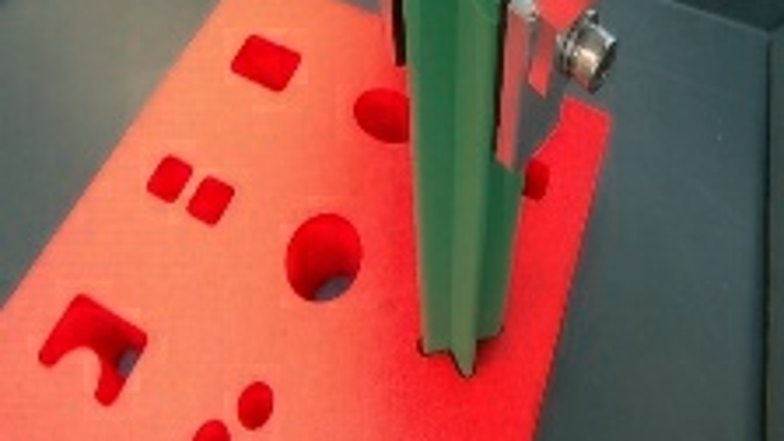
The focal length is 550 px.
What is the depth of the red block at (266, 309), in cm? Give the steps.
True size ≈ 22.7 cm
Edges: (67, 224), (534, 425)
Apparent size = √((534 − 67)² + (425 − 224)²) = 508 px
Depth = focal length × true size ÷ apparent size = 550 × 22.7 ÷ 508 = 24.6 cm
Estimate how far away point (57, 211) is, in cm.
31.5
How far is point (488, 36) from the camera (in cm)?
12.4
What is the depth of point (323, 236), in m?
0.27
